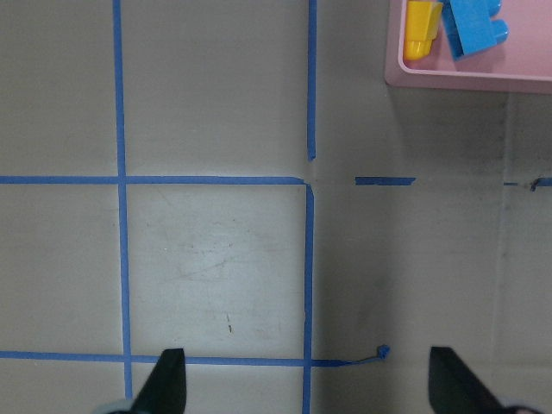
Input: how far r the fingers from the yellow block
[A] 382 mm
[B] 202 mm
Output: [A] 382 mm
